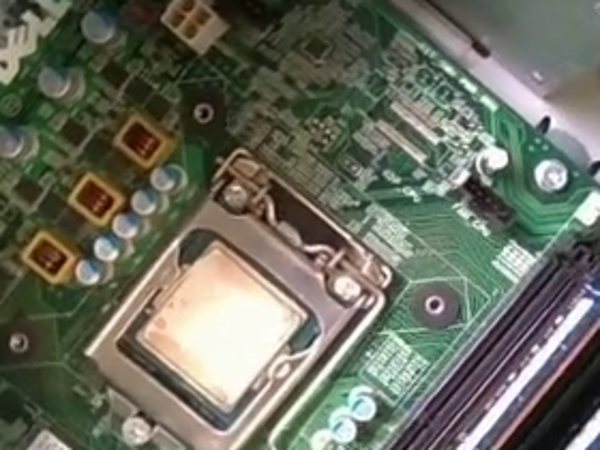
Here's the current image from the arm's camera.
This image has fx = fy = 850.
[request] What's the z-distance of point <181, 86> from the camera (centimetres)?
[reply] roughly 21.7 centimetres
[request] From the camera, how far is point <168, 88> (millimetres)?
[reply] roughly 217 millimetres
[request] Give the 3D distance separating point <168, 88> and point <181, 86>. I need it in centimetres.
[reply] roughly 0.3 centimetres
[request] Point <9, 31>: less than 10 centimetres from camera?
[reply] no
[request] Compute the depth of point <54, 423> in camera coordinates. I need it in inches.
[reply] roughly 8.7 inches
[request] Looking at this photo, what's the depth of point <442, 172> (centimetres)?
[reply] roughly 21.2 centimetres
